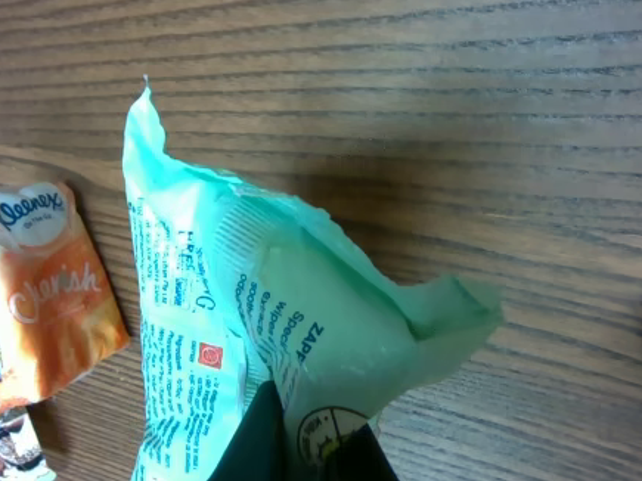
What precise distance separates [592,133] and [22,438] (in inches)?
10.27

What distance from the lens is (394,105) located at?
0.526 ft

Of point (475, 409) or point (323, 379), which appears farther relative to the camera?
point (475, 409)

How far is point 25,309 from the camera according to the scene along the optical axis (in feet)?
0.537

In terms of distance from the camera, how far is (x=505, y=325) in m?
0.165

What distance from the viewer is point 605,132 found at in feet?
0.477

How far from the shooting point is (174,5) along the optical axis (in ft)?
0.572

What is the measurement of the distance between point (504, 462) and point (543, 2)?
15.5cm

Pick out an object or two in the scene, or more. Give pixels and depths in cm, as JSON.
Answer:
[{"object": "crumpled teal packet", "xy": [272, 310], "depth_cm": 8.7}]

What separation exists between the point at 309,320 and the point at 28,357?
128mm

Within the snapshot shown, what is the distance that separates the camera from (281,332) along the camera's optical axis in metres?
0.085

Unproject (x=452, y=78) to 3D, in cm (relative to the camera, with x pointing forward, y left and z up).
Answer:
(15.4, -4.2, 5.2)

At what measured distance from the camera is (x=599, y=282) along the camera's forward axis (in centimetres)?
15.4

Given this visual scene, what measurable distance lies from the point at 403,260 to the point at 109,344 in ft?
0.408

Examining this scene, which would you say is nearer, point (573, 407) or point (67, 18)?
point (573, 407)

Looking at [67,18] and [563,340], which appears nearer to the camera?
[563,340]

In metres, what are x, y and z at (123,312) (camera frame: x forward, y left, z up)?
(0.207, 0.086, -0.031)

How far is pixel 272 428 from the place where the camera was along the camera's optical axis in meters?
0.074
